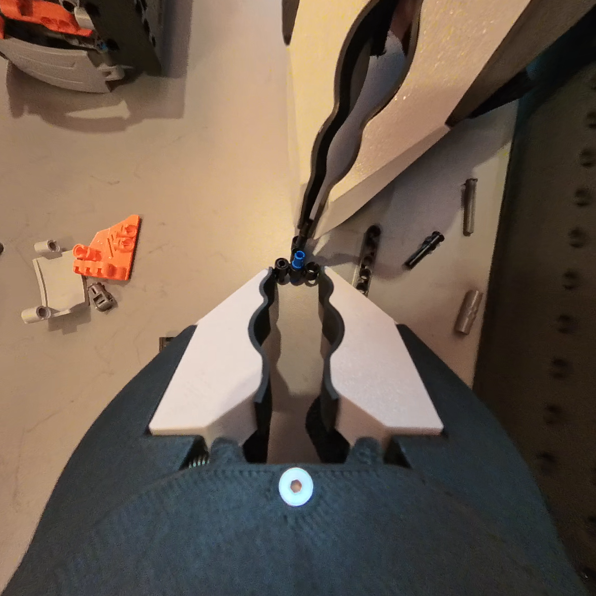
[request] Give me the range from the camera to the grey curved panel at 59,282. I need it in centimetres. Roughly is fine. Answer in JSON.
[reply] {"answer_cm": 15}
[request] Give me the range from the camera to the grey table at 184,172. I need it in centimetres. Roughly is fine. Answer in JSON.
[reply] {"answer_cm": 16}
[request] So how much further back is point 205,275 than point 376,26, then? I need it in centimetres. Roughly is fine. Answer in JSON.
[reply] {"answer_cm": 7}
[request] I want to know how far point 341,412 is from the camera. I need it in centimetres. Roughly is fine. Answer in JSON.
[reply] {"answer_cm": 7}
